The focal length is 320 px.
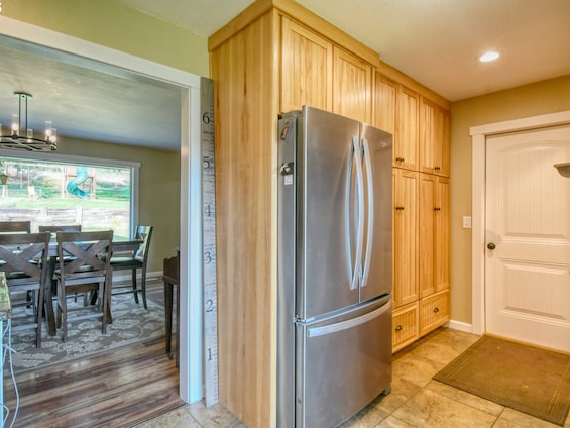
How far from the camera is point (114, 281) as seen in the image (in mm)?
5342

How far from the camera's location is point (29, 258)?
2.87 metres

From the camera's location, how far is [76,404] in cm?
202

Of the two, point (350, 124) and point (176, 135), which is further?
point (176, 135)

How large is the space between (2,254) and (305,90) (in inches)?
115

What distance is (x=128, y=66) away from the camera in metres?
1.77

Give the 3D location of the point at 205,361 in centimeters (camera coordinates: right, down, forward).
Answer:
(-51, 95, 204)

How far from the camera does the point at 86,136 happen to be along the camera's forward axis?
4.84 m

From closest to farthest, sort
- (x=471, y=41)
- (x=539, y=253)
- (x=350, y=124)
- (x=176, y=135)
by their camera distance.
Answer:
(x=350, y=124) < (x=471, y=41) < (x=539, y=253) < (x=176, y=135)

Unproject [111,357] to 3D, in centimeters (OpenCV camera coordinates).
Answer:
(-147, 122, 268)

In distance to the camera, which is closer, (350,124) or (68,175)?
(350,124)

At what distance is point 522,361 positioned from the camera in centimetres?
269

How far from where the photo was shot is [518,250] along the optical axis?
310cm

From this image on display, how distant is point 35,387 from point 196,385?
3.85 feet

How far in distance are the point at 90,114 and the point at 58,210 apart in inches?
78.5

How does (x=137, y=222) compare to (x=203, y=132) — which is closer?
(x=203, y=132)

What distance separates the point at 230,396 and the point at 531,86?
141 inches

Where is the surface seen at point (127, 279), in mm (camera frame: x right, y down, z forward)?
(-2732, 1129, 5498)

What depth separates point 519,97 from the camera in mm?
3041

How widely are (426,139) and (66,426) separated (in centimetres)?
345

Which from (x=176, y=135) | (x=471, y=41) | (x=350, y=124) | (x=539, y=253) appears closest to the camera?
(x=350, y=124)

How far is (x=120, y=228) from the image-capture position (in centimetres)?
556

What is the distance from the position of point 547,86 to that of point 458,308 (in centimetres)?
223
